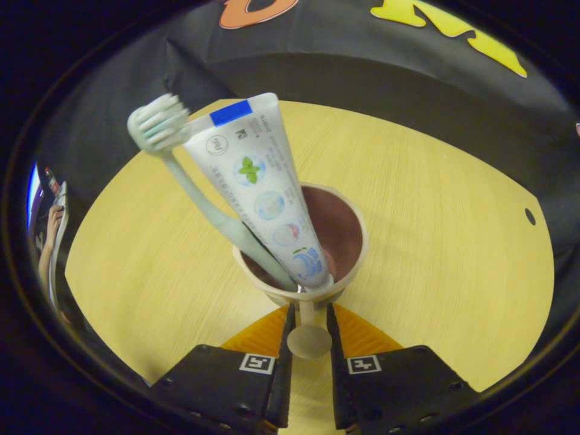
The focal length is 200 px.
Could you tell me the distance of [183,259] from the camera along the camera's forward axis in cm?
23.3

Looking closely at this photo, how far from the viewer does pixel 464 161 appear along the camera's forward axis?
0.294 m

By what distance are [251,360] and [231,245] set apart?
0.189 meters

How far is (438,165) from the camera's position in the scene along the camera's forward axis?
0.954 feet

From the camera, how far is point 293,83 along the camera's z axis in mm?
353

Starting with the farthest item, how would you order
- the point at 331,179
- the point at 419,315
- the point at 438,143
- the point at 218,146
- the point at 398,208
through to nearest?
the point at 438,143
the point at 331,179
the point at 398,208
the point at 419,315
the point at 218,146

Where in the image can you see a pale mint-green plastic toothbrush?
(194,193)

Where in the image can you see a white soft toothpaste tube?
(259, 180)

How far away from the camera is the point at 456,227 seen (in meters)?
0.214

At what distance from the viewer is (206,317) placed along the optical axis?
0.189 meters

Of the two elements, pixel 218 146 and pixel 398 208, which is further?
pixel 398 208

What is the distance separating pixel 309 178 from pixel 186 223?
0.205 meters

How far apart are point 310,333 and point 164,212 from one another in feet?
1.020

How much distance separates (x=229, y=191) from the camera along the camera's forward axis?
8.9 cm

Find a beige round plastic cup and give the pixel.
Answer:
(344, 234)

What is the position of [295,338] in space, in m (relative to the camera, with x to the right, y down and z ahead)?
(0.000, 0.073, 0.084)

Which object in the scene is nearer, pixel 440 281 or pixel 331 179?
pixel 440 281

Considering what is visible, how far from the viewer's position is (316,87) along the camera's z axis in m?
0.351

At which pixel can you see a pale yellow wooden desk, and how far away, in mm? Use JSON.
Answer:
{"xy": [441, 241], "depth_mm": 207}

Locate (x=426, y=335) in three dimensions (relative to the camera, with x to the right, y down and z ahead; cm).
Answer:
(15.5, 15.9, 14.3)

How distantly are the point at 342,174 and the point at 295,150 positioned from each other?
108 mm
